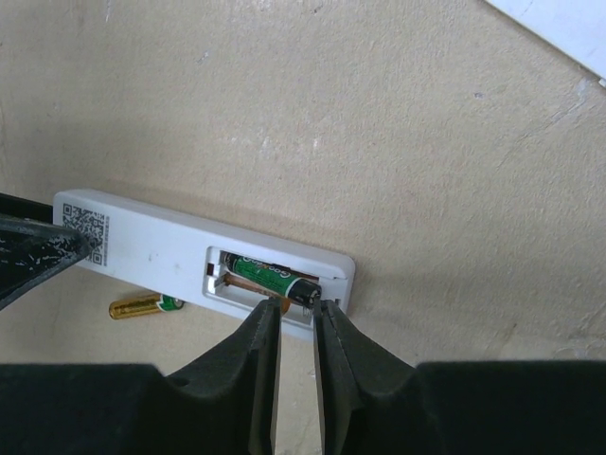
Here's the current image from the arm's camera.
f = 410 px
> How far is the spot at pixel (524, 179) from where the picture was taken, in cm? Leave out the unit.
15.3
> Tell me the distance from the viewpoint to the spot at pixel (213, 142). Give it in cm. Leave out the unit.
19.0
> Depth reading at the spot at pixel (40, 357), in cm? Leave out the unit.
25.4
